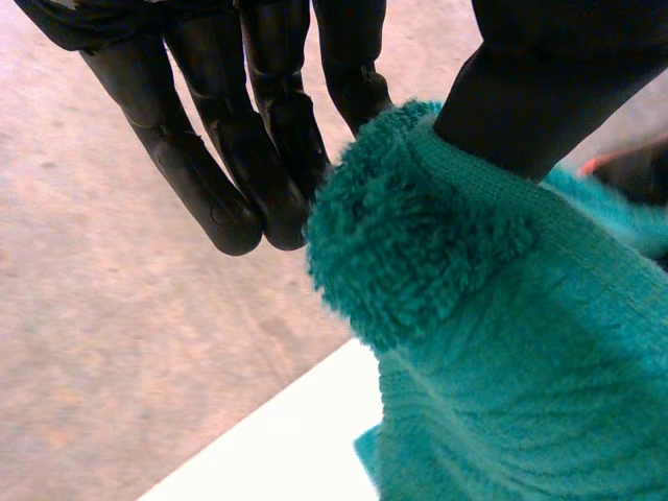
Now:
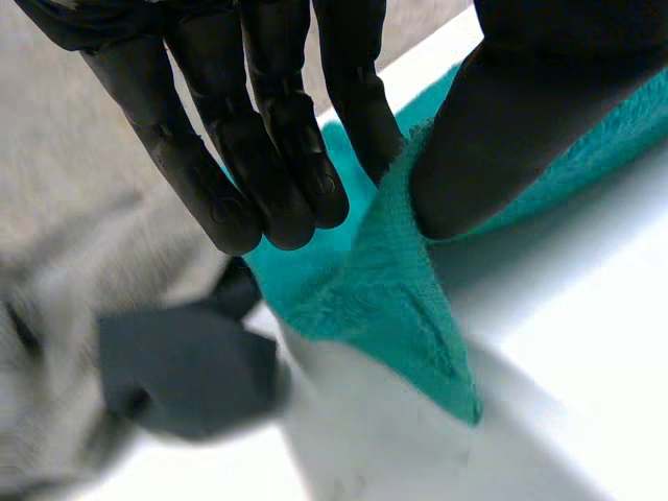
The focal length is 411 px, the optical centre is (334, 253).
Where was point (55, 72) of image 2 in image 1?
[9, 383]
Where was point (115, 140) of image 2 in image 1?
[54, 444]
